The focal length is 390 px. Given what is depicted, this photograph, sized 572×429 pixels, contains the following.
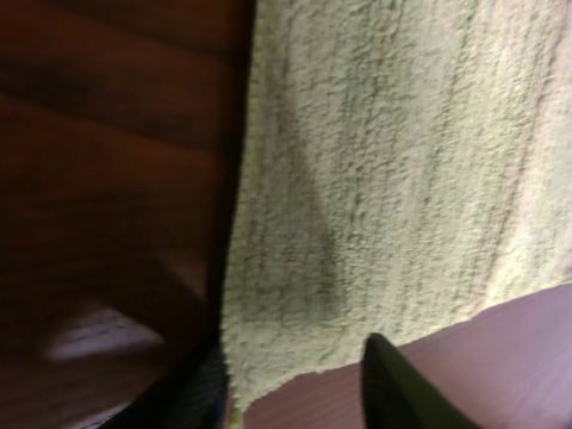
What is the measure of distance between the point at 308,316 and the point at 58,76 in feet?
0.26

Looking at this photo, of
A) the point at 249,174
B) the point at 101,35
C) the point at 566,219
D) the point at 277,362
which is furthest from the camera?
the point at 566,219

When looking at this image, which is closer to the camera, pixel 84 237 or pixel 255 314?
pixel 84 237

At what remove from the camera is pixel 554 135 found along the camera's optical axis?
6.71 inches

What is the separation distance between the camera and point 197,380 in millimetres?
70

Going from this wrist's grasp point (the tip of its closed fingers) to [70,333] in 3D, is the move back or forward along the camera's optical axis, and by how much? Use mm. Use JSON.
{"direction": "back", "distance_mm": 21}

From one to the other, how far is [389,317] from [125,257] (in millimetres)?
91

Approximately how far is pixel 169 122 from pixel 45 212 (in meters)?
0.03

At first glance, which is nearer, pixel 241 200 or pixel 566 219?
pixel 241 200

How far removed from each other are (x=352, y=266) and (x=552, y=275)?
0.595ft

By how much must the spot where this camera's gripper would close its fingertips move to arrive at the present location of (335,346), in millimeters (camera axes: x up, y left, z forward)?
(-7, -15, 24)

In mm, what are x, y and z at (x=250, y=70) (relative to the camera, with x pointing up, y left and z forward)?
(29, 7, 78)

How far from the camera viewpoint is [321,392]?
129 millimetres

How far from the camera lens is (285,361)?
0.11m

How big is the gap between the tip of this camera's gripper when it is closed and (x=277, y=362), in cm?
1.3

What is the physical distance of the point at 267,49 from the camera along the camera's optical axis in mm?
79

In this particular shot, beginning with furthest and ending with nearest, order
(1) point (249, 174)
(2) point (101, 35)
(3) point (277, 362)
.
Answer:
(3) point (277, 362) > (1) point (249, 174) > (2) point (101, 35)

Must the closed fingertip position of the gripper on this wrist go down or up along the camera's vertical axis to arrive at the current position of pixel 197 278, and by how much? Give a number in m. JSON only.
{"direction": "up", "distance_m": 0.020}

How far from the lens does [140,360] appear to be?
8.5cm

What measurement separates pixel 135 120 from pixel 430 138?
0.09 m

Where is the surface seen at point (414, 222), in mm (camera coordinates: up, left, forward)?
(-3, -41, 125)

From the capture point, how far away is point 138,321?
8.2 centimetres

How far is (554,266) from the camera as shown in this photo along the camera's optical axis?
0.22 m

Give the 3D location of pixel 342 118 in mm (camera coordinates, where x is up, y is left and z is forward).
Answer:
(23, -14, 95)

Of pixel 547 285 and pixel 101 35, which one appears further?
pixel 547 285

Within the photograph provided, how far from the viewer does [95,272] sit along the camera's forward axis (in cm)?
7.4

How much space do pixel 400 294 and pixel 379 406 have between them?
6.1 centimetres
